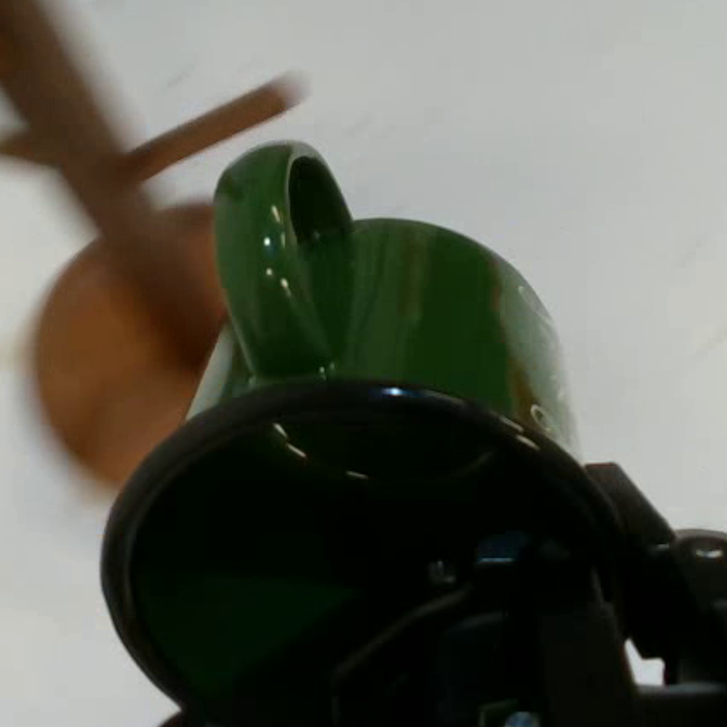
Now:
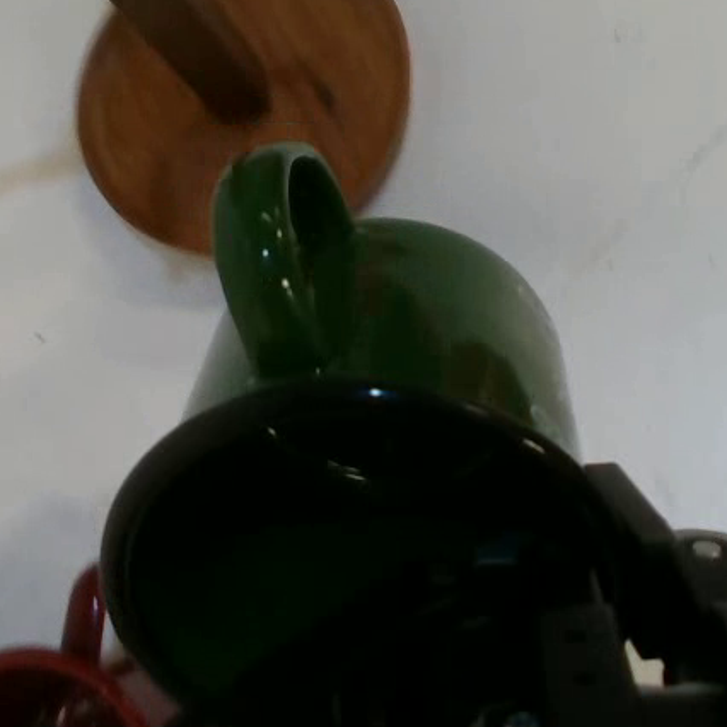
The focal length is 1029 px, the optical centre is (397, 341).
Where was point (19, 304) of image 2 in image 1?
out of view
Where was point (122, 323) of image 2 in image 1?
[3, 543]
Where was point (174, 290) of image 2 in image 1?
[71, 525]
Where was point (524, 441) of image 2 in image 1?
moved
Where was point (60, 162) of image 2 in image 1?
[10, 358]
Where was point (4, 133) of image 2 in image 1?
out of view
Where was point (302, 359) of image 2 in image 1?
moved
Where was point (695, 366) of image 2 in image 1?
out of view
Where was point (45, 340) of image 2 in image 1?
out of view
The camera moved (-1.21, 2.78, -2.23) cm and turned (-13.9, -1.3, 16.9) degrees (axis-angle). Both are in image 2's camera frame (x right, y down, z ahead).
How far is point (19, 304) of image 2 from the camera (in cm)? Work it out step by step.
In image 1: out of view, so can't triangulate
Depth ≈ 46.2 cm
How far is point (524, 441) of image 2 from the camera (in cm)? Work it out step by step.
In image 1: it moved, so can't triangulate
Depth ≈ 14.6 cm
